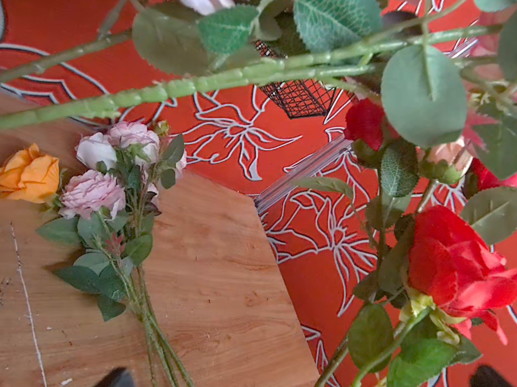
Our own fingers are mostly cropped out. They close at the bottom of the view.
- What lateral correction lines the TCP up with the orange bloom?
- 11.4 inches left
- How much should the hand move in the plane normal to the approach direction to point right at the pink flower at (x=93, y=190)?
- 9.4 inches left and 3.7 inches down
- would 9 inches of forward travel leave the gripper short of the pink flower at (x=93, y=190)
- yes
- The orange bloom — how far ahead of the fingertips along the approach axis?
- ~10.9 inches
